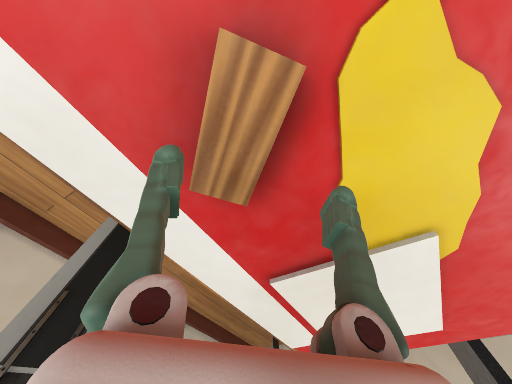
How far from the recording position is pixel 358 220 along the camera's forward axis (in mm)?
113

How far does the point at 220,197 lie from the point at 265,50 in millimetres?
127

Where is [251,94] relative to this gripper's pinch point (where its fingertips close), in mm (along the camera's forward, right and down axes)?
(4, -5, -65)

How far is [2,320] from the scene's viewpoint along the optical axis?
104.3 centimetres

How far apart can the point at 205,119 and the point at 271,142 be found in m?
0.056

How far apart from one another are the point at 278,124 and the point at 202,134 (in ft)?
0.204

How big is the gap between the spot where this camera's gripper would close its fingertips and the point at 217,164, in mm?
55

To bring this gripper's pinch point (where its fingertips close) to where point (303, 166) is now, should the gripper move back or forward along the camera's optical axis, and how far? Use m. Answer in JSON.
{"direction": "forward", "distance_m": 0.076}

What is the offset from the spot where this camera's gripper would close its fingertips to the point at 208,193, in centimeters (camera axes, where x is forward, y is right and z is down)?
(5.5, -4.9, 0.8)

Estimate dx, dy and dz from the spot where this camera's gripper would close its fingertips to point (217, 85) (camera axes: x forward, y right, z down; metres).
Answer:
(0.001, -0.029, -0.070)

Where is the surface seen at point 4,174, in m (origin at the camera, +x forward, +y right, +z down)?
(1.128, -1.480, -0.103)

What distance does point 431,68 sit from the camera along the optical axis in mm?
155

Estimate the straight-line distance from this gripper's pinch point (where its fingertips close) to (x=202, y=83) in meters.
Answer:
0.105

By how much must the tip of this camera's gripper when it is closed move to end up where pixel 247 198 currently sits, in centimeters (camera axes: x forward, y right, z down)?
(5.9, -1.0, 1.3)

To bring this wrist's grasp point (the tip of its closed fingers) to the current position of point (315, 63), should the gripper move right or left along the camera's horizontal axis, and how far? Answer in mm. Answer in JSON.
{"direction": "right", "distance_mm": 47}

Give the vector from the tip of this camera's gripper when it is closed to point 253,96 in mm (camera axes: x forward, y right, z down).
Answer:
(5, -3, -64)

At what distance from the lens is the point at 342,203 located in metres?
0.121

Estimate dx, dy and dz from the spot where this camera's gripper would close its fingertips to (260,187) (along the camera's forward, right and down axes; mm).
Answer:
(93, 4, 1)

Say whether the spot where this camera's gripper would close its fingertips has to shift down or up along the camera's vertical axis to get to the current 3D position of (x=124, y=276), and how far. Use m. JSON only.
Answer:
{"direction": "down", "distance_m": 0.031}

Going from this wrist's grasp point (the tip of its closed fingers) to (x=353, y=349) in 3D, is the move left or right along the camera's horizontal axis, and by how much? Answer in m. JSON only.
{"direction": "right", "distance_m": 0.026}
